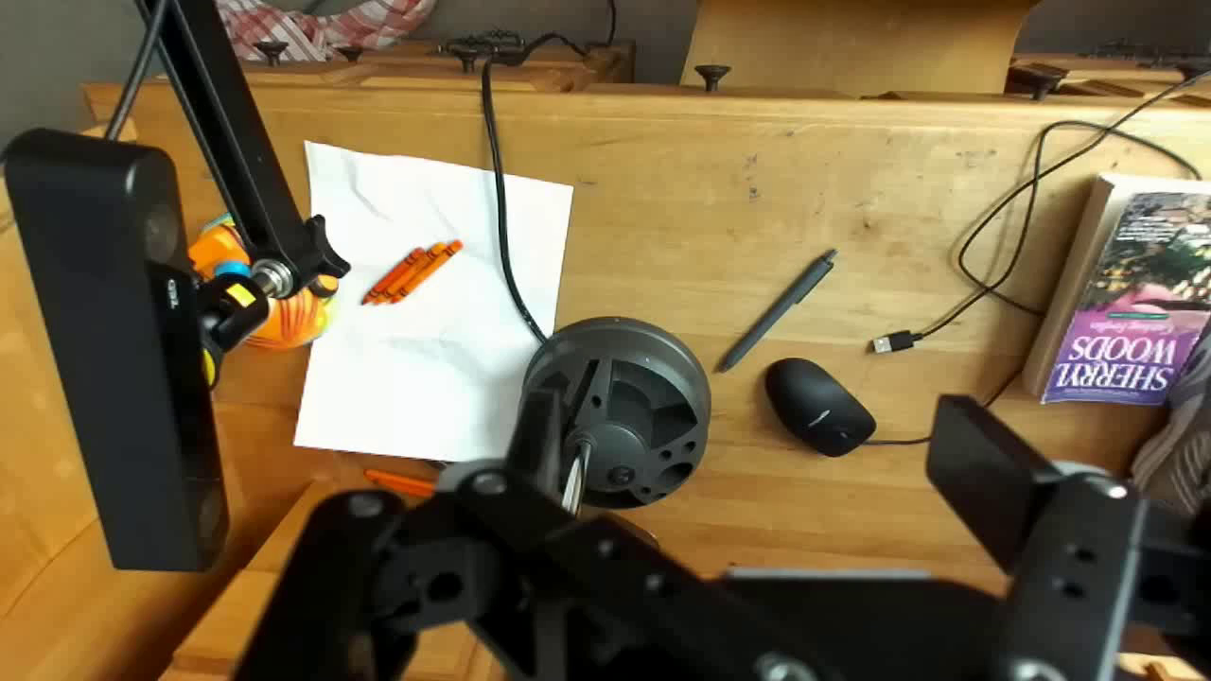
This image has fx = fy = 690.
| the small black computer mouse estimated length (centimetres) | 10 |
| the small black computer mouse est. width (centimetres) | 6 |
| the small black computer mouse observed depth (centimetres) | 58 |
